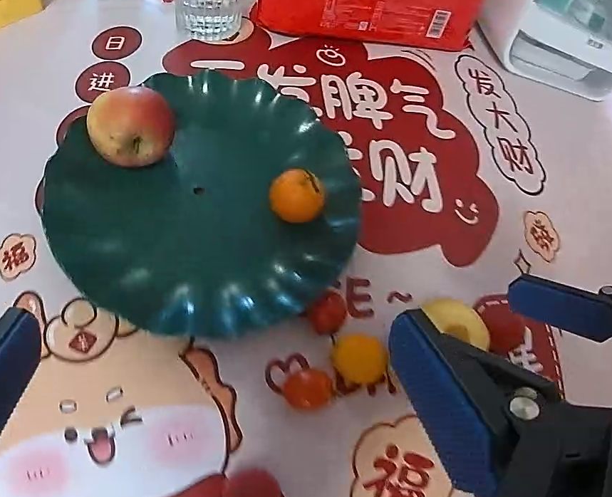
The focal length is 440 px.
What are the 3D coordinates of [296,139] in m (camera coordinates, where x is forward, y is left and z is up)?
(0.361, 0.007, 0.091)

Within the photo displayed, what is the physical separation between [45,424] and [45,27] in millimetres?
435

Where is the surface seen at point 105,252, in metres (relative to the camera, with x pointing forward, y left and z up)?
(0.280, 0.137, -0.005)

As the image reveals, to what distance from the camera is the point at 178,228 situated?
1.012ft

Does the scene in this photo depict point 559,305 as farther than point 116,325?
No

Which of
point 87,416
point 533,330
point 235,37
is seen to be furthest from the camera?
point 235,37

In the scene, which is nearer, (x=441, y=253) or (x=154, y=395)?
(x=154, y=395)

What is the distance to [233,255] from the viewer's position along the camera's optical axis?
1.013 ft

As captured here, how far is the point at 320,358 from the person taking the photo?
0.296 meters

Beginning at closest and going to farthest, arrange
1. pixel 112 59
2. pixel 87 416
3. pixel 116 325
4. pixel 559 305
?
pixel 559 305 → pixel 87 416 → pixel 116 325 → pixel 112 59

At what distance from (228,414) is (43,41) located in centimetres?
43.0

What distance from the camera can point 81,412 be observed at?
239 mm

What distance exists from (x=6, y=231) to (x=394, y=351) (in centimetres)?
30.1

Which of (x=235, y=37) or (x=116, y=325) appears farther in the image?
(x=235, y=37)

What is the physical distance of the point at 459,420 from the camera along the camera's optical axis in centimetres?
8.4

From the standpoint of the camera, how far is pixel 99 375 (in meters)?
0.253

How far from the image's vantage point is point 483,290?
0.351m

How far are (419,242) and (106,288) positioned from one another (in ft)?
0.805

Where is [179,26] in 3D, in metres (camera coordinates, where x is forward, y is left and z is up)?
(0.421, 0.131, 0.243)

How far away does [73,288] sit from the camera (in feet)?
0.902

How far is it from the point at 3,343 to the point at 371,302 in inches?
10.61

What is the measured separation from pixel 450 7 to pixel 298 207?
339 millimetres

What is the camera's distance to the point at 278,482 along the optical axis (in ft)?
0.816
